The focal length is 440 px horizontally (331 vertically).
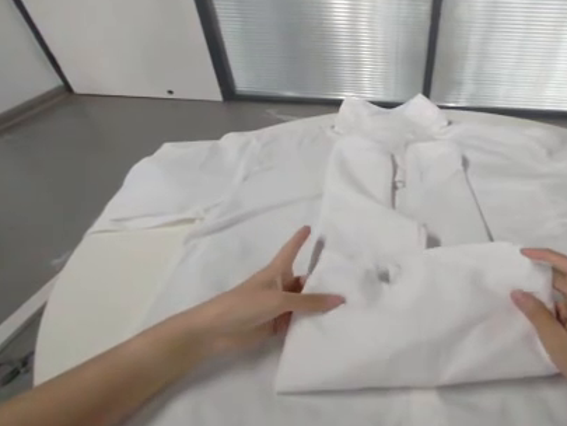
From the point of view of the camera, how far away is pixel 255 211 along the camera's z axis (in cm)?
57.2

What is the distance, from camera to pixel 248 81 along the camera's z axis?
3.310 meters

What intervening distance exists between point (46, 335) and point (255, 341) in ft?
0.689

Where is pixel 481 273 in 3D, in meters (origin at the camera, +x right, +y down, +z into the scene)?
(0.166, 0.068, 0.357)

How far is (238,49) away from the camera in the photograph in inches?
125.77

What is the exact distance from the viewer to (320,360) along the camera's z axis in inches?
14.48

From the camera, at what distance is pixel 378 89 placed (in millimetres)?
5597

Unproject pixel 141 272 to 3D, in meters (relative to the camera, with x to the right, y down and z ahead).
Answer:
(-0.142, 0.079, 0.525)

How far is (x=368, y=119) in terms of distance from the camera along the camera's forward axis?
2.300 feet

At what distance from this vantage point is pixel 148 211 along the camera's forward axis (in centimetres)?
61.1

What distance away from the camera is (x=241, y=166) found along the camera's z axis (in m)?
0.658

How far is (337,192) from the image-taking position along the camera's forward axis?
554 millimetres

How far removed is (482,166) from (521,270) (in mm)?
286

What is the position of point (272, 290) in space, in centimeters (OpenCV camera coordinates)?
(-0.6, 8.4, 39.7)

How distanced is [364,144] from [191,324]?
14.86 inches
